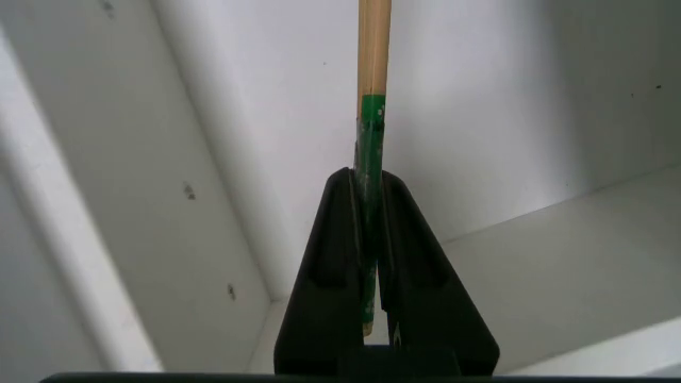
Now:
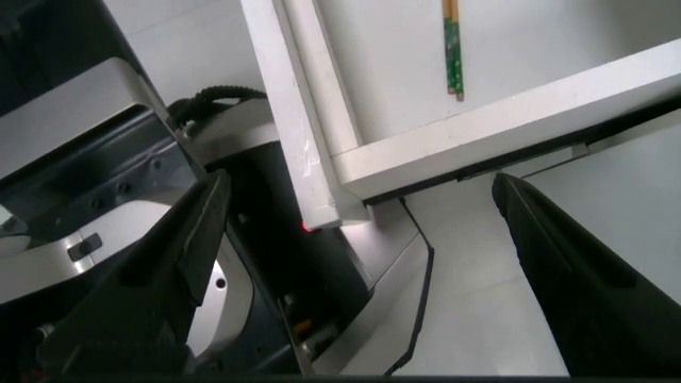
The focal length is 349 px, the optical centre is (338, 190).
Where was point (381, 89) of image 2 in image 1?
[280, 196]
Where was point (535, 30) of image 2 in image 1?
[473, 123]
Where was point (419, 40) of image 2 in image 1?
[328, 130]
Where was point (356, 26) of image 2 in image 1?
[241, 103]
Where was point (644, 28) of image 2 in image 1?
[590, 131]
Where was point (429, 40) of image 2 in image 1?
[341, 130]
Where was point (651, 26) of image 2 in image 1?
[598, 129]
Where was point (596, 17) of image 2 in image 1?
[542, 111]
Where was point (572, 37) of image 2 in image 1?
[514, 135]
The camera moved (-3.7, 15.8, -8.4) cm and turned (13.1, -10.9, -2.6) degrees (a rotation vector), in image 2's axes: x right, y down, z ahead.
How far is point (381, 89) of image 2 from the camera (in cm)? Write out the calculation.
Same point in image 1: (280, 196)
Lens distortion: small
Without the rotation = (280, 196) rotated by (-13.1, 10.9, 2.6) degrees = (344, 276)
Shift in y = 276 − 89 = 187 px
Pixels from centre = 276 − 190 = 86 px
Depth = (focal length × move down − pixels from centre × move ahead) / shift = (349 × 15.8 − 86 × (-8.4)) / 187 = (5514.2 − (-722.4)) / 187 = 6236.6 / 187 = 33.4 cm
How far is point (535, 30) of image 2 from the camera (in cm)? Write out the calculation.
Same point in image 1: (473, 123)
Lens distortion: small
Without the rotation = (473, 123) rotated by (-13.1, 10.9, 2.6) degrees = (555, 209)
Shift in y = 209 − 30 = 179 px
Pixels from centre = 209 − 190 = 19 px
Depth = (focal length × move down − pixels from centre × move ahead) / shift = (349 × 15.8 − 19 × (-8.4)) / 179 = (5514.2 − (-159.6)) / 179 = 5673.8 / 179 = 31.7 cm
